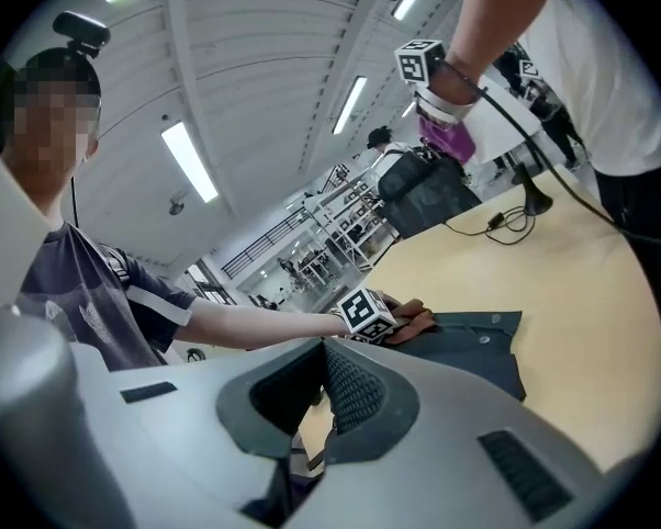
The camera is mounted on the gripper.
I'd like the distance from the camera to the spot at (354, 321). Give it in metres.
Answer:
0.283 m
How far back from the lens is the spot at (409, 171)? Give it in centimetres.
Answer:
78.7 cm
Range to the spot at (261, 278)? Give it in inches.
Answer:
142.4 in
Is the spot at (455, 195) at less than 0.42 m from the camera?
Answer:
no
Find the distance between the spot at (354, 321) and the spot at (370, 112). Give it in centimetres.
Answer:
467.0 cm
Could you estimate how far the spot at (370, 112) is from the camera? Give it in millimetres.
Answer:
3017 mm
